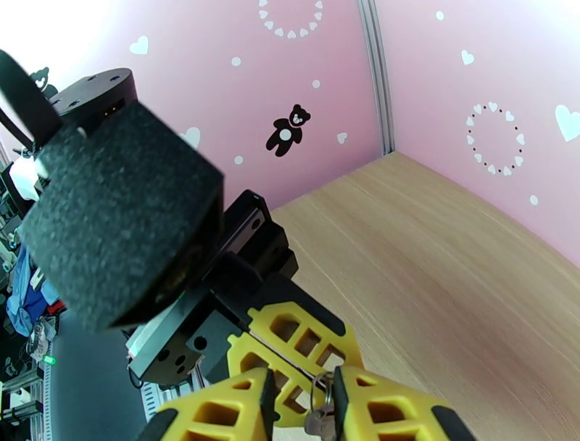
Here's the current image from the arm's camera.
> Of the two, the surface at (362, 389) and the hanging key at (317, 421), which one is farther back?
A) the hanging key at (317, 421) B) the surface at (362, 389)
A
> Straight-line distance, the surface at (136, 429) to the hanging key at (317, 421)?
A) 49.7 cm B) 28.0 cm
A
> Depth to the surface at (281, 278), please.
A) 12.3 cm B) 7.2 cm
A
